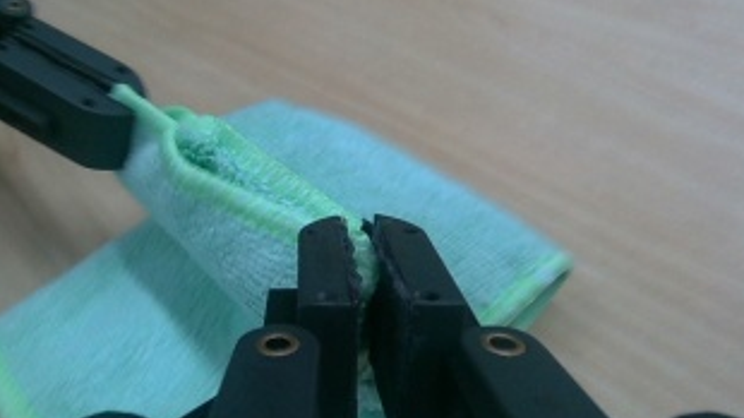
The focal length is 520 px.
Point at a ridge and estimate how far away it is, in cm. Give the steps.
Pixel: (226, 183)
Edge pixels: (192, 258), (267, 155)
Apparent span = √((267 − 192)² + (258 − 155)²) = 127 px
Real span ≈ 2.9 cm
Distance = focal length × real span / apparent span = 520 × 2.9 / 127 = 11.9 cm
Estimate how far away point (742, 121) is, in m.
0.20
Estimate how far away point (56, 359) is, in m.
0.14
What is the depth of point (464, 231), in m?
0.14
